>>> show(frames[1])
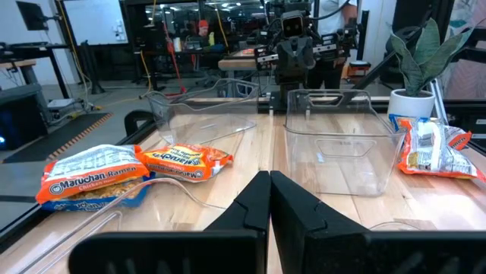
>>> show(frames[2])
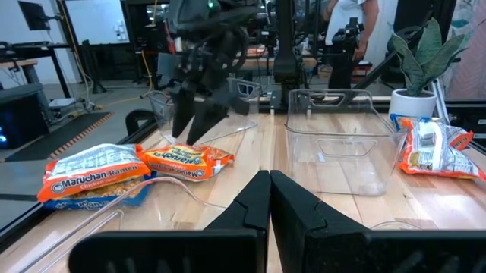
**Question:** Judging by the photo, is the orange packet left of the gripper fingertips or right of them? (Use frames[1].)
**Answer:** left

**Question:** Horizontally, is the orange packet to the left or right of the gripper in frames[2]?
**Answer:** right

